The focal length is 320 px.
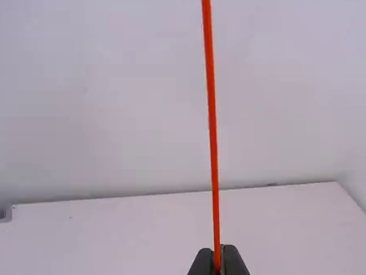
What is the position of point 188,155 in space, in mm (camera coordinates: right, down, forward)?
(11, 34, 603)

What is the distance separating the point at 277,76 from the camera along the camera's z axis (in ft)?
1.82

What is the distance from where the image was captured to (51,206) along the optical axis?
529 millimetres

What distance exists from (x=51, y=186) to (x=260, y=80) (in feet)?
1.27

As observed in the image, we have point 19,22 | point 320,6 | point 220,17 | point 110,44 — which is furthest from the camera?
point 320,6

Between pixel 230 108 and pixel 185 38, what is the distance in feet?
0.54

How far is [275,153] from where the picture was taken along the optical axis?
69.9cm

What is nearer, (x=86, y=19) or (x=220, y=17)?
(x=86, y=19)

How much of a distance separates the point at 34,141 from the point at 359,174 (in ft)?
2.50

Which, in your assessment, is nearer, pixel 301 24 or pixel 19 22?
pixel 19 22

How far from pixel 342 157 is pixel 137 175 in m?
0.56

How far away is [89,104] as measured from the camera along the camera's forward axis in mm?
467

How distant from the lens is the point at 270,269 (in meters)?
0.55

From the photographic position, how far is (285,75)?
1.839 ft

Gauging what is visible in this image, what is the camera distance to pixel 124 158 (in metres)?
0.55

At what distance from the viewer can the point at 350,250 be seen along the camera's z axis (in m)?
0.65

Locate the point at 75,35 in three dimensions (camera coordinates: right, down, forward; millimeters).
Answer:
(-128, -122, 402)
